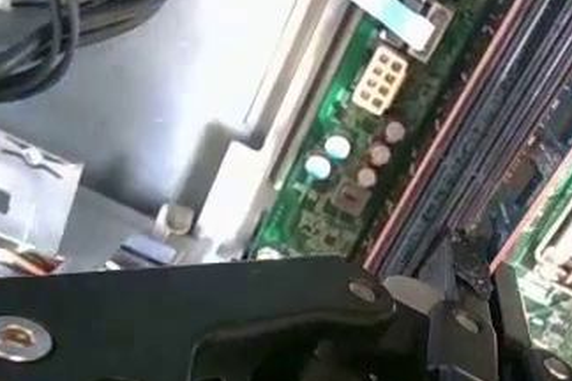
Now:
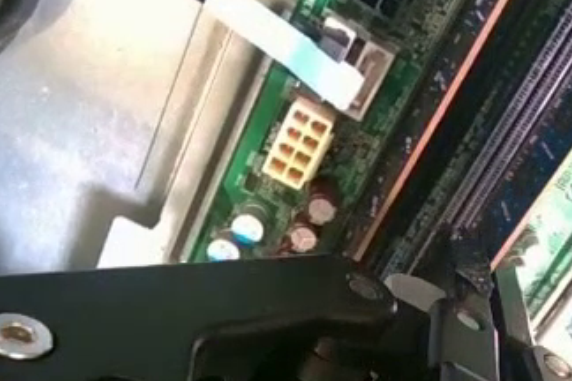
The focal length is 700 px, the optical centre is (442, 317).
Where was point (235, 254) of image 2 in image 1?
[322, 173]
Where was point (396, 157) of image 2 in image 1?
[451, 91]
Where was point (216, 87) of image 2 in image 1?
[313, 41]
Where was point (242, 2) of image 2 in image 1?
out of view
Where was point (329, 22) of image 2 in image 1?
out of view
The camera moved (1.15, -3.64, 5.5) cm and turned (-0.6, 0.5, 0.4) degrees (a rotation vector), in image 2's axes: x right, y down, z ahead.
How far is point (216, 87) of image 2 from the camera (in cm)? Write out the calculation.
Match in image 1: (313, 41)
Lens distortion: small
Corrected for the turn = (313, 41) rotated by (0.6, -0.5, -0.4) degrees = (304, 33)
Shift in x = 304 − 216 = 88 px
Pixels from centre = 304 − 442 = -138 px
Depth = (focal length × move right − pixels from centre × move ahead) ÷ shift = (700 × 1.15 − (-138) × 5.5) ÷ 88 = (805 − (-759)) ÷ 88 = 1564 ÷ 88 = 17.8 cm
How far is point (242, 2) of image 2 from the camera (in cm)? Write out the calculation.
Match in image 1: out of view, so can't triangulate
Estimated depth ≈ 14.3 cm
